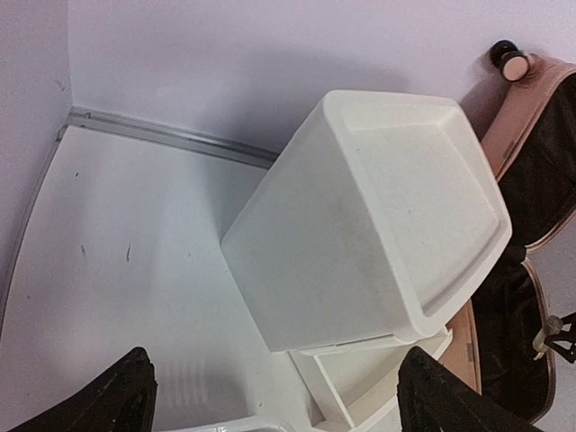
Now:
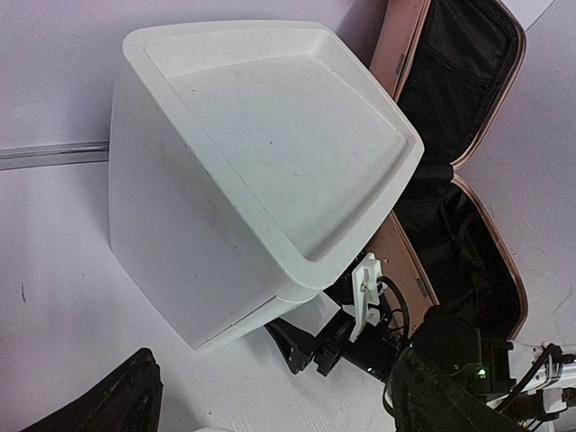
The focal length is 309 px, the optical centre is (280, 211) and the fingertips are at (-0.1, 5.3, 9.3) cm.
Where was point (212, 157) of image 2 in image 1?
[379, 220]
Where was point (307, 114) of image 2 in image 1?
[433, 187]
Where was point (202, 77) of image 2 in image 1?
[365, 137]
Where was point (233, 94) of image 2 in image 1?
[385, 160]
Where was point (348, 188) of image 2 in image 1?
[453, 261]
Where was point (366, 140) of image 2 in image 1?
[471, 219]
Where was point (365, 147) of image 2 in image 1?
[470, 225]
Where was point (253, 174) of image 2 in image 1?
[395, 235]
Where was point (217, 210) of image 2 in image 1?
[373, 263]
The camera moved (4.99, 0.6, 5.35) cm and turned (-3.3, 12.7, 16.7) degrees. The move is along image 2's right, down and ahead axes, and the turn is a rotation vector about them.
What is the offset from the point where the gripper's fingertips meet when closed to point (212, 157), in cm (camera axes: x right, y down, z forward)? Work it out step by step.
Match in image 1: (379, 220)
Lens distortion: small
Without the rotation = (379, 220) rotated by (3.3, -12.7, -16.7) degrees = (304, 184)
Disparity in x = 304 - 212 = 92 px
Pixels from centre = 304 - 280 = 24 px
Depth = (focal length * move right - pixels from centre * move ahead) / disparity = (309 * 4.99 - 24 * 5.35) / 92 = (1541.91 - 128.4) / 92 = 1413.51 / 92 = 15.4 cm
Right of the camera = (x - centre x) * depth / focal length = (212 - 280) * 15.4 / 309 = -3.4 cm
Down from the camera = (y - centre y) * depth / focal length = (157 - 211) * 15.4 / 309 = -2.7 cm
Offset = (right, down, depth) - fingertips = (-3.4, -2.7, 15.4) - (-0.1, 5.3, 9.3) = (-3.3, -8.0, 6.1) cm
Between the fingers? no
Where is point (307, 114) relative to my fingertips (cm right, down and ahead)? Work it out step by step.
Match in image 1: (433, 187)
Lens distortion: too large to triangulate
Estimated depth ~ 25.3 cm
Right of the camera ~ 2.3 cm
Down from the camera ~ -8.2 cm
Offset = (right, down, depth) - fingertips = (2.3, -8.2, 25.3) - (-0.1, 5.3, 9.3) = (2.4, -13.5, 16.0) cm
Between the fingers? no
